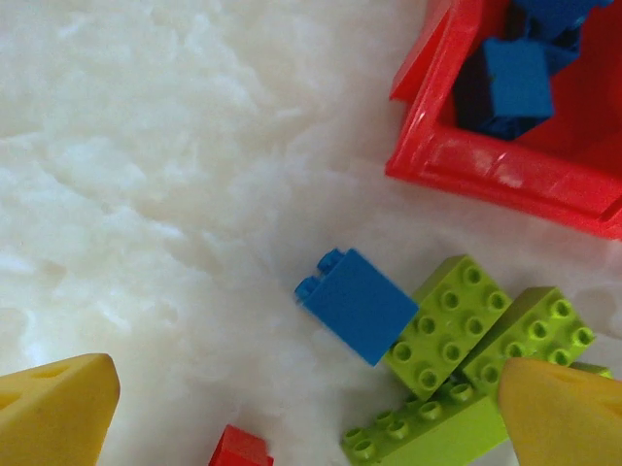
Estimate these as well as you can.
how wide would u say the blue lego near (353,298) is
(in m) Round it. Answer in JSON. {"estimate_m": 0.03}
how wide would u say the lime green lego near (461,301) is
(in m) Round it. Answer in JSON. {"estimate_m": 0.03}
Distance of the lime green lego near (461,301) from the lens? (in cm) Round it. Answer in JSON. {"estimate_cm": 17}
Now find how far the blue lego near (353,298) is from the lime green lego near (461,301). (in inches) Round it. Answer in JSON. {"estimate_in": 2}
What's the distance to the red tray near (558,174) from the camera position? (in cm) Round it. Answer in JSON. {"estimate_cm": 17}
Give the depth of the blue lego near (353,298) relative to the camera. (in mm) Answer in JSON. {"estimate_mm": 158}
